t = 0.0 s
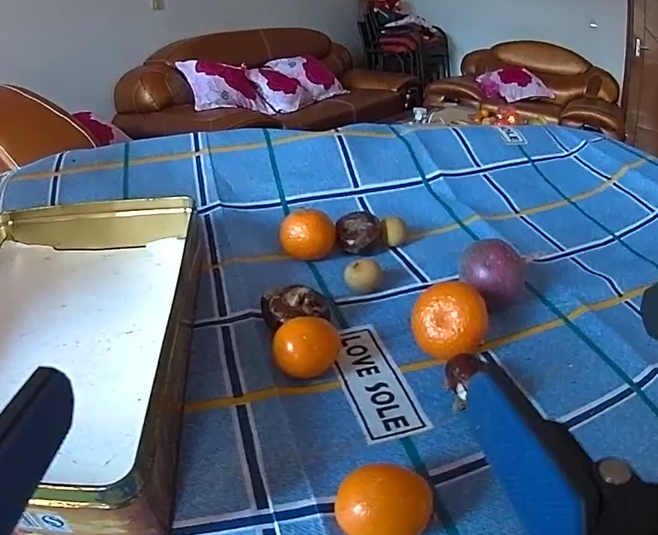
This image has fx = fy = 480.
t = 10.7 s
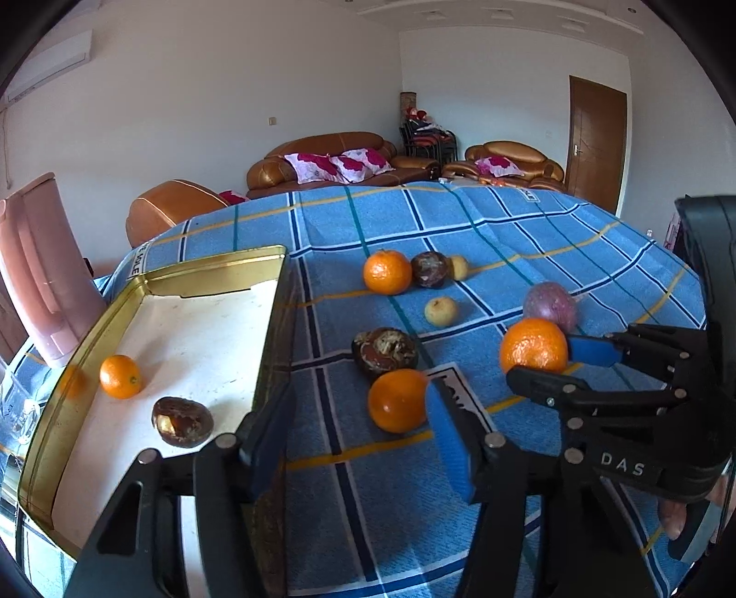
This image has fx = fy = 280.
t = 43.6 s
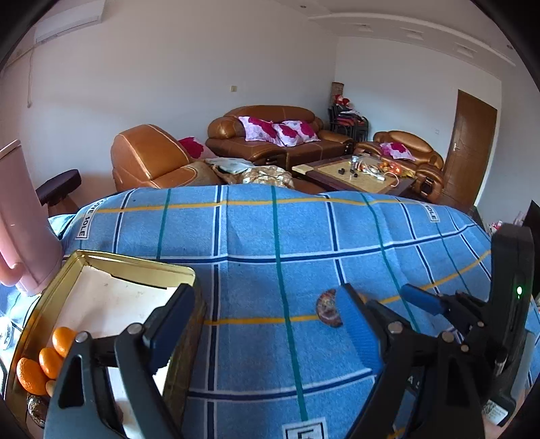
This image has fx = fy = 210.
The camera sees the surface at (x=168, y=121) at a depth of 76 inches.
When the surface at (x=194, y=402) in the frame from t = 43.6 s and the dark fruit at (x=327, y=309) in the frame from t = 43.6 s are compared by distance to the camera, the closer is the surface at (x=194, y=402) in the frame from t = 43.6 s.
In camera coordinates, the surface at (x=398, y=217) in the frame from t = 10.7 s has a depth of 13 inches.
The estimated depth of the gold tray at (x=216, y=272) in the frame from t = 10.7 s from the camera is 11 inches.
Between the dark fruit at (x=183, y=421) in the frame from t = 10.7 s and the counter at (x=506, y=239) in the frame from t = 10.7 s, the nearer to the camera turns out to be the dark fruit.
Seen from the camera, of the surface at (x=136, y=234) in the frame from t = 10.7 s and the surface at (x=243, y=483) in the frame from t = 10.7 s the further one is the surface at (x=136, y=234) in the frame from t = 10.7 s.
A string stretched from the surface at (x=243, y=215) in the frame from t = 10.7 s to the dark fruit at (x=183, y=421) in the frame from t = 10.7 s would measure 11 inches.
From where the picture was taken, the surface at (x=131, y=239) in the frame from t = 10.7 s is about 54 inches away.
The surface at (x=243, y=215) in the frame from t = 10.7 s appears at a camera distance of 13 inches.
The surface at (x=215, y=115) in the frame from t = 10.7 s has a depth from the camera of 70 inches.
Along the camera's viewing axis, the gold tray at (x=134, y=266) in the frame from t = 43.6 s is 8 inches out.
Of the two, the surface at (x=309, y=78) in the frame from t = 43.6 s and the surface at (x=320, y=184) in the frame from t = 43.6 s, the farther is the surface at (x=309, y=78) in the frame from t = 43.6 s.
